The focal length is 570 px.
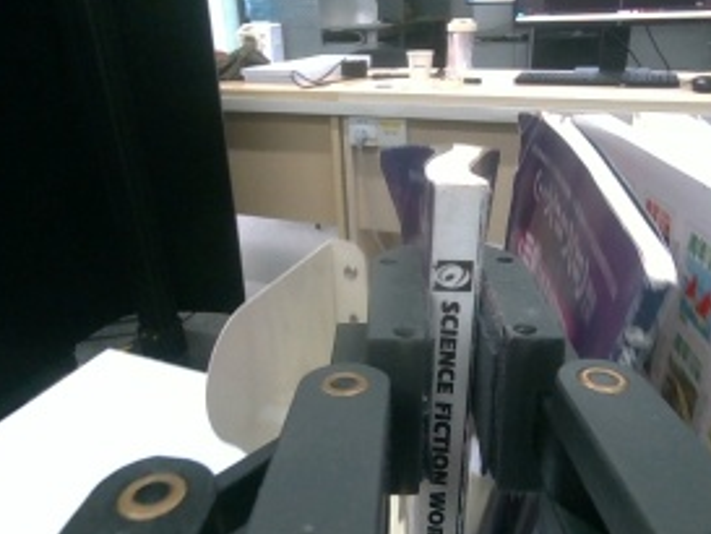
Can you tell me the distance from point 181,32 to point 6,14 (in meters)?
0.344

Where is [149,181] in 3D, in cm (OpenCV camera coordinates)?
(-52.1, -22.0, 147.0)

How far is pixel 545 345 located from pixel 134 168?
1486 mm

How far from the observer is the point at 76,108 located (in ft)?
4.500

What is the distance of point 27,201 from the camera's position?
133.7 cm

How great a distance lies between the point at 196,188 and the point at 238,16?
3.832 metres

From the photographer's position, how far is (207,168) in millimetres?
1423

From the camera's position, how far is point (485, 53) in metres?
3.997

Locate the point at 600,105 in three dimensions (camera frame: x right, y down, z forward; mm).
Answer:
(603, -397, 1345)

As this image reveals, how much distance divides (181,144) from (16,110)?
34.5 cm

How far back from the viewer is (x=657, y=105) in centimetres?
129.6

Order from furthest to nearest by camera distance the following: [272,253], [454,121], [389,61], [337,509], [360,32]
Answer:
[360,32] → [272,253] → [389,61] → [454,121] → [337,509]

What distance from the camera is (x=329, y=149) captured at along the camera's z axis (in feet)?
5.404

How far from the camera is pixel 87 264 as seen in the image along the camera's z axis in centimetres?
153.1

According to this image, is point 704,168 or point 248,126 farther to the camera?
point 248,126

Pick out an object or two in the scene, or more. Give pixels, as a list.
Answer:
- purple book (582, 225)
- Science Fiction World magazine (454, 332)

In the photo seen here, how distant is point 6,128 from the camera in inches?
49.56

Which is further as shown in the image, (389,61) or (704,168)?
(389,61)
